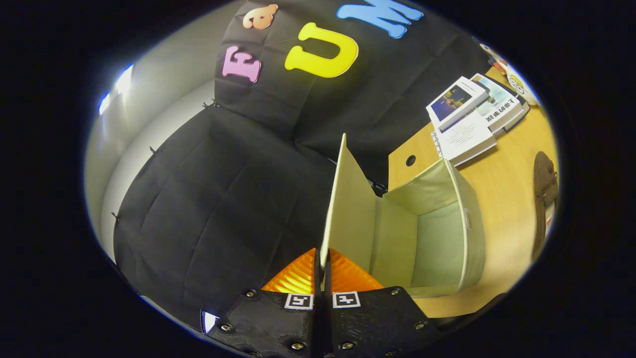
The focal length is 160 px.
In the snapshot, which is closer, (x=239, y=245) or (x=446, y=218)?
(x=446, y=218)

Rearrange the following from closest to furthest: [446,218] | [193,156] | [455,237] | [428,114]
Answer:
1. [455,237]
2. [446,218]
3. [428,114]
4. [193,156]

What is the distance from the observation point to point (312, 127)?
2.908 ft

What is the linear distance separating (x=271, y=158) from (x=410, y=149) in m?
0.724

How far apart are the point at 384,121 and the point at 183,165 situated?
1066 millimetres

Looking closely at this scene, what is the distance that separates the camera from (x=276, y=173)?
84.6 cm

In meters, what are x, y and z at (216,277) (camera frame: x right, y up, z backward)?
(-0.451, -0.444, -0.469)

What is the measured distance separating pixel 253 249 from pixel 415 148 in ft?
2.843

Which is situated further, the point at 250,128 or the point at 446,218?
the point at 250,128

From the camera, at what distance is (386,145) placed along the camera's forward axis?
2.727 ft

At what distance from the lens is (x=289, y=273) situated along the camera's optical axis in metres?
0.094

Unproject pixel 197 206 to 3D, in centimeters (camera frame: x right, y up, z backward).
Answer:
(-57.7, -10.8, -57.9)

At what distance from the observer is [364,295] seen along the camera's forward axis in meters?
0.063

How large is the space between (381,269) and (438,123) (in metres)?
0.474

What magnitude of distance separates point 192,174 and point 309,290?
0.860 metres

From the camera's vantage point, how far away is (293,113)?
2.731 feet

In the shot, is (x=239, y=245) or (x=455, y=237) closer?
(x=455, y=237)

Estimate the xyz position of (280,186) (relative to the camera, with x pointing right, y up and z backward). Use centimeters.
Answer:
(-22.0, -0.8, -82.3)

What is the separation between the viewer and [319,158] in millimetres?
1019

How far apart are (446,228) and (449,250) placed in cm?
6.2

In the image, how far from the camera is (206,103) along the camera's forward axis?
2.989 feet

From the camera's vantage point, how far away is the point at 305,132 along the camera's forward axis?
93.5 centimetres

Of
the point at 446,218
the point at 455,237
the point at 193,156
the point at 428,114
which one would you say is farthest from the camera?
the point at 193,156
